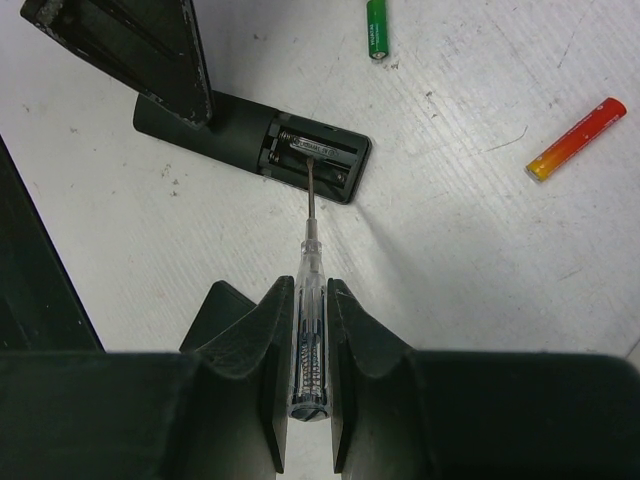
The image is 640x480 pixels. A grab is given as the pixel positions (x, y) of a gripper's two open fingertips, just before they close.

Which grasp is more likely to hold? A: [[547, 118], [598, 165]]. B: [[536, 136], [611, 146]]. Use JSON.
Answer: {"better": "A", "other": "slips"}

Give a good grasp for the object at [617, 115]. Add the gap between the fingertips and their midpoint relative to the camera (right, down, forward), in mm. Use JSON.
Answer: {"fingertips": [[545, 117], [599, 168]], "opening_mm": 33, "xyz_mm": [114, -43, 176]}

